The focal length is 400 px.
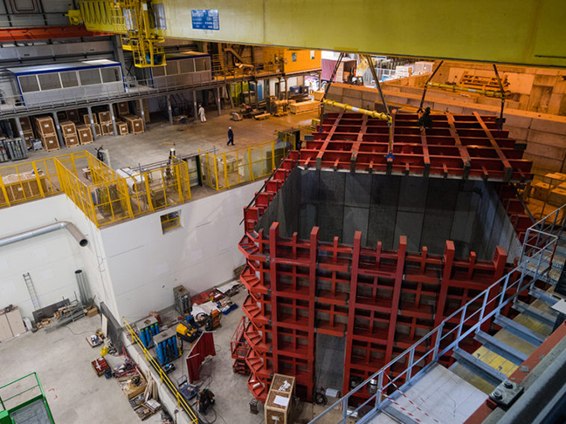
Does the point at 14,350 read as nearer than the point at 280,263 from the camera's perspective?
No

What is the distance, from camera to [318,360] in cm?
1235

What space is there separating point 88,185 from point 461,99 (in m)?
17.0

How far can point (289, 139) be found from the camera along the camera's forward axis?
17.7 metres

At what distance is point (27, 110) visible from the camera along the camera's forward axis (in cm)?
1942

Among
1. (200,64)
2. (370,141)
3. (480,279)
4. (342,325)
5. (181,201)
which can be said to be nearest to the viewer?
(480,279)

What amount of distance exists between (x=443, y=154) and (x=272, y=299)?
21.4 feet

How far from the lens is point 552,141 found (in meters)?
13.7

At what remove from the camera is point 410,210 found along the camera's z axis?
46.3 ft

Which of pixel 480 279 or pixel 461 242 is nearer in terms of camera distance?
pixel 480 279

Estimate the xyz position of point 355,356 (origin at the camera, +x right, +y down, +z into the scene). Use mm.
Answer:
(1916, 3792, 10357)

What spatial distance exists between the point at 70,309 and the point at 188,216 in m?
6.54

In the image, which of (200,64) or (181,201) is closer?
(181,201)

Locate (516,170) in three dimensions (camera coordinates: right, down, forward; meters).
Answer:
(6.05, -1.07, 10.16)

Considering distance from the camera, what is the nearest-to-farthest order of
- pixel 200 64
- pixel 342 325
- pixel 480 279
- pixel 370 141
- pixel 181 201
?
pixel 480 279 → pixel 342 325 → pixel 370 141 → pixel 181 201 → pixel 200 64

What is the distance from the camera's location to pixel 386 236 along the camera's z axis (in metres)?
14.7

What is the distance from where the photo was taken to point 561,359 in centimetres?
198

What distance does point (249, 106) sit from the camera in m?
25.5

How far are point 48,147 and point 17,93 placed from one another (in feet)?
13.7

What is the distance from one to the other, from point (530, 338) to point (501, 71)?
20169 mm

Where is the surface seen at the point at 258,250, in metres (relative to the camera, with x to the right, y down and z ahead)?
(-0.62, 0.97, 9.94)

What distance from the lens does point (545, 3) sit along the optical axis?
5.64 meters

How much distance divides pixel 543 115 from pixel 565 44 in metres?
10.7
